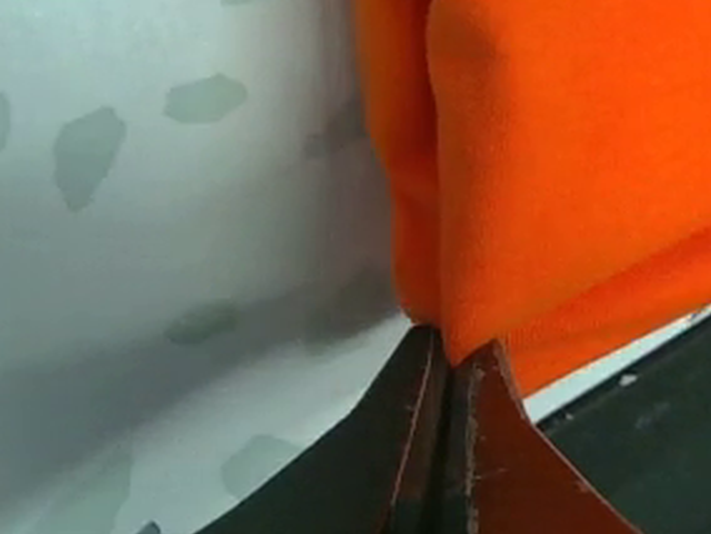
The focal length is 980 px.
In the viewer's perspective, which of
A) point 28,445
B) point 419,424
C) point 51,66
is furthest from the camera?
point 28,445

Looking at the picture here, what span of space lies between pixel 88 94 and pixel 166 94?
0.033 ft

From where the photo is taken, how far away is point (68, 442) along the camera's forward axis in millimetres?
153

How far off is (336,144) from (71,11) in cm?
4.5

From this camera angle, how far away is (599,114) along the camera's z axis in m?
0.138

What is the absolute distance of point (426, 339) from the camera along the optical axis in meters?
0.138

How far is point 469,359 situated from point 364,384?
0.053 metres

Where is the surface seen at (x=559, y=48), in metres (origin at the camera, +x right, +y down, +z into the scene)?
(0.029, -0.031, 0.134)

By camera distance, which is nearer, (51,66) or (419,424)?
(419,424)

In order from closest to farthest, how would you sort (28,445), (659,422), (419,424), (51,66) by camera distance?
(419,424) < (51,66) < (28,445) < (659,422)

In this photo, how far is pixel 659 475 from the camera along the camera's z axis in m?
0.241

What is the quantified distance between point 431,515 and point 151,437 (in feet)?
0.280

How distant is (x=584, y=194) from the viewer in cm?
13.9

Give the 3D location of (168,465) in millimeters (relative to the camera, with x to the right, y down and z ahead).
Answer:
(-29, 31, 164)

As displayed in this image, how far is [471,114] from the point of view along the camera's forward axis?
0.130 m

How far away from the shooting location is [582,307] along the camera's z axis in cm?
15.7

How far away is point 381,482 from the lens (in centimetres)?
9.0

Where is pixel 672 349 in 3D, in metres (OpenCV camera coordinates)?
(0.075, 0.020, 0.225)

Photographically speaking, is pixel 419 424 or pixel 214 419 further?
pixel 214 419

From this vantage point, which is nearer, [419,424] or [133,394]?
[419,424]

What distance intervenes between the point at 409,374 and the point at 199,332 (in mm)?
45

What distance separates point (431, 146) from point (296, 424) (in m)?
0.058

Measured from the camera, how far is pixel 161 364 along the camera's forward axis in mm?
155
